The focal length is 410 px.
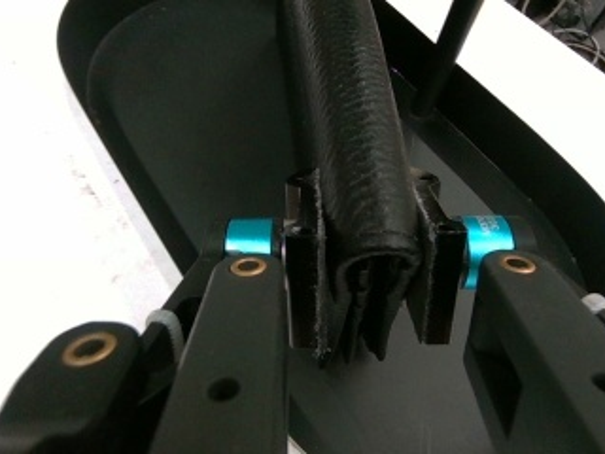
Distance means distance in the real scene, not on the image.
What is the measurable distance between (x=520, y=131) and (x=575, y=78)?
0.431 feet

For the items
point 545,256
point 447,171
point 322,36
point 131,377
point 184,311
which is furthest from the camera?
point 447,171

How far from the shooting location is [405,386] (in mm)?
146

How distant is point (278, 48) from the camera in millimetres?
229

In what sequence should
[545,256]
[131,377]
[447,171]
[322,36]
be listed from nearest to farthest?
1. [131,377]
2. [322,36]
3. [545,256]
4. [447,171]

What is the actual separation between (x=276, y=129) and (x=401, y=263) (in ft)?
0.416

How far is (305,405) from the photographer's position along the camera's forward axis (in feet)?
0.467

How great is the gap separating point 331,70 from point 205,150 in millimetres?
94

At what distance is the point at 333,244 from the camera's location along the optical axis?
95 mm

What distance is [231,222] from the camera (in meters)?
0.096

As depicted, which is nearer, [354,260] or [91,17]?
[354,260]

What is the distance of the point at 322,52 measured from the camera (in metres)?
0.124

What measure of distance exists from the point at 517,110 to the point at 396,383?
183 millimetres

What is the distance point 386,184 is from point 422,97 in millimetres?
123

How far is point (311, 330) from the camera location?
0.096 m

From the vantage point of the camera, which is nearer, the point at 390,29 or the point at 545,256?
the point at 545,256

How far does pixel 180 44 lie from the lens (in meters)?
0.225

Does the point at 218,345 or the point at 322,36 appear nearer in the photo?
the point at 218,345

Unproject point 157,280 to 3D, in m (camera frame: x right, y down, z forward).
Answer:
(-0.056, 0.021, 0.162)

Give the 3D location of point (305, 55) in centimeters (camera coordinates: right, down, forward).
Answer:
(0.1, -5.5, 13.1)

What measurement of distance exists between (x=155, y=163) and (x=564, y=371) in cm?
17.7

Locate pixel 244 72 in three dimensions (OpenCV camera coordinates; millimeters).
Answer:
(-30, -82, 219)

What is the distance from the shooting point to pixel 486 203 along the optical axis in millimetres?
186
